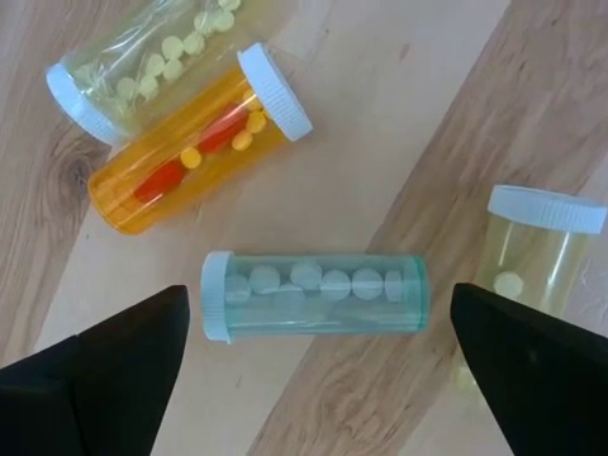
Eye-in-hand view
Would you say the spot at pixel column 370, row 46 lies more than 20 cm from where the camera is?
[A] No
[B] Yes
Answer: A
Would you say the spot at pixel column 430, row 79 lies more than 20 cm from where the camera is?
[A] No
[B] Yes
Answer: A
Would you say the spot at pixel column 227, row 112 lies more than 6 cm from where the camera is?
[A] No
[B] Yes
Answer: B
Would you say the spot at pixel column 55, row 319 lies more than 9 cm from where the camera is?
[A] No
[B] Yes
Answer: B
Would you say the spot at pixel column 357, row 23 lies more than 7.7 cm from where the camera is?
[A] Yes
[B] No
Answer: A
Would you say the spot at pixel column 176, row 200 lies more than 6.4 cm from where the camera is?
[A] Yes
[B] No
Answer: A
